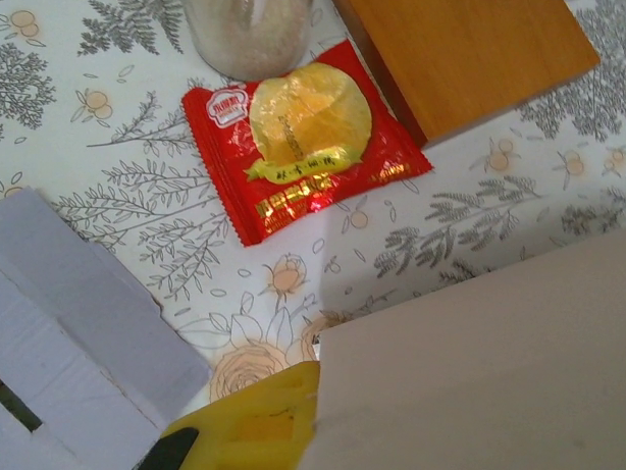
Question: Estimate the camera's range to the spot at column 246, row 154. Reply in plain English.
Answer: Looking through the camera, the spot at column 246, row 154 is about 19.5 cm away.

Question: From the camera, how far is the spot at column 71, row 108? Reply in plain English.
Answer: The spot at column 71, row 108 appears at a camera distance of 20.4 cm.

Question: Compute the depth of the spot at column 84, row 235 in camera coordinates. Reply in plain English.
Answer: The range from the camera to the spot at column 84, row 235 is 19.3 cm.

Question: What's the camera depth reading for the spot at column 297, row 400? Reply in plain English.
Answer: From the viewpoint of this photo, the spot at column 297, row 400 is 7.2 cm away.

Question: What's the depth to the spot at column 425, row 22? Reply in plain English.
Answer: The distance from the camera to the spot at column 425, row 22 is 21.5 cm.

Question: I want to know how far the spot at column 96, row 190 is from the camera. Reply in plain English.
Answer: Seen from the camera, the spot at column 96, row 190 lies at a depth of 19.8 cm.

